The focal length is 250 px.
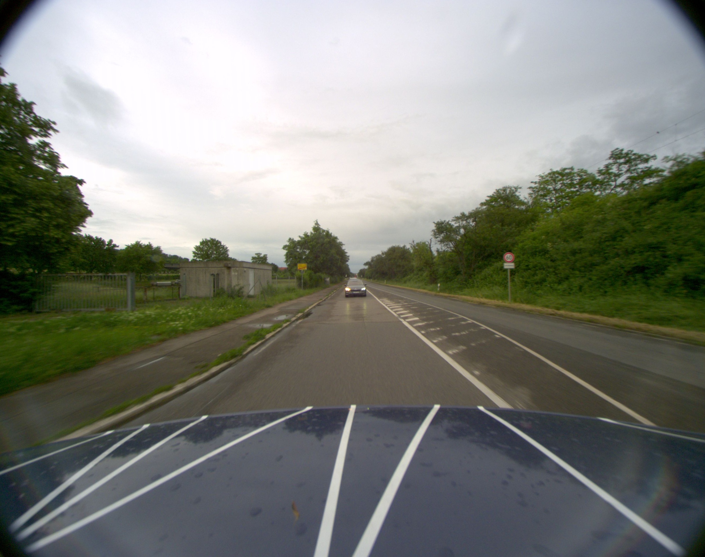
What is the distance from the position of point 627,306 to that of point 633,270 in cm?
321

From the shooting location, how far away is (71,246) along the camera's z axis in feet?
41.5

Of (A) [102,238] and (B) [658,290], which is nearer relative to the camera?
(B) [658,290]

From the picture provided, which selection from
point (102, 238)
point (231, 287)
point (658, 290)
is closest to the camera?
point (658, 290)

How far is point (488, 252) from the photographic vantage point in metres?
25.6

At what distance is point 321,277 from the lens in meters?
44.7

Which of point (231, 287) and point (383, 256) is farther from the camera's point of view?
point (383, 256)

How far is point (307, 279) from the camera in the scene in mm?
30255

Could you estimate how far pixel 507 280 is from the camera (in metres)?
19.2

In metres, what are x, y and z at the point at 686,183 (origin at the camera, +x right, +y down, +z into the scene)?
(15.54, -4.55, 11.58)

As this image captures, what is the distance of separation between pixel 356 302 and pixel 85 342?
40.2ft

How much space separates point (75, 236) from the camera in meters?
12.7

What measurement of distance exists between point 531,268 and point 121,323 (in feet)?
71.7

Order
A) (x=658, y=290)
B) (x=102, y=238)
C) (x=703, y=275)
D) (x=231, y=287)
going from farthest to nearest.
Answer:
1. (x=102, y=238)
2. (x=231, y=287)
3. (x=658, y=290)
4. (x=703, y=275)

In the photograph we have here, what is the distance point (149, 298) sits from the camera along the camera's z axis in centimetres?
1756

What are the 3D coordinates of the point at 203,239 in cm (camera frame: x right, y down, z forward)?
(-4760, -1310, 7821)

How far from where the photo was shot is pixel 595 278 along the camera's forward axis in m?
11.9

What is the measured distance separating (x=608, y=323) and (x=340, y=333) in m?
8.58

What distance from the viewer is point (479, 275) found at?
2380cm

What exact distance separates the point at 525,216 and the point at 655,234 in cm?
1796

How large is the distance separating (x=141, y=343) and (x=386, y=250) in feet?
205

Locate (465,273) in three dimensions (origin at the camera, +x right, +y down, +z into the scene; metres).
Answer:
(11.36, -0.80, 25.24)

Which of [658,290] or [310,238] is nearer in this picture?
[658,290]
